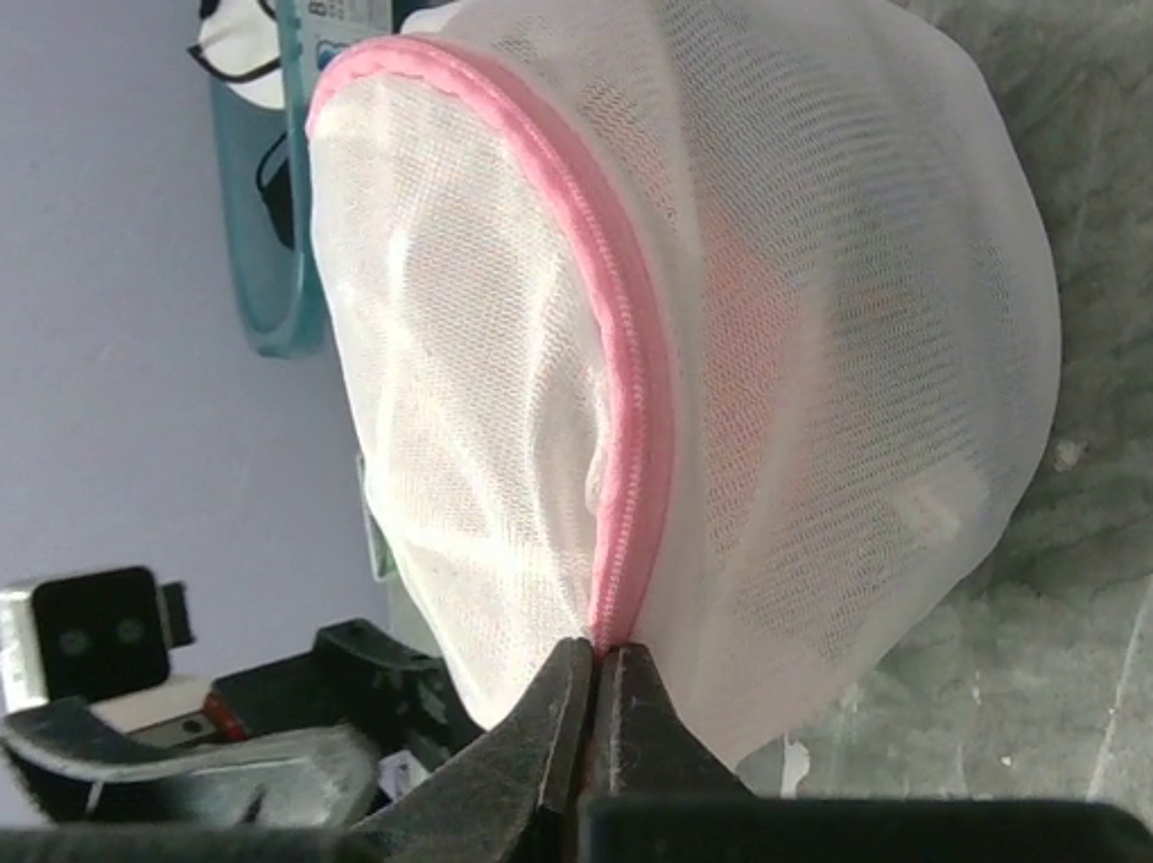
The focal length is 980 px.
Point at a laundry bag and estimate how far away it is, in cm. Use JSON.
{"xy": [686, 260], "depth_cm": 13.8}
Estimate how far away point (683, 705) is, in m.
0.15
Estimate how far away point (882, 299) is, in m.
0.16
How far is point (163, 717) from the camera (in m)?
0.30
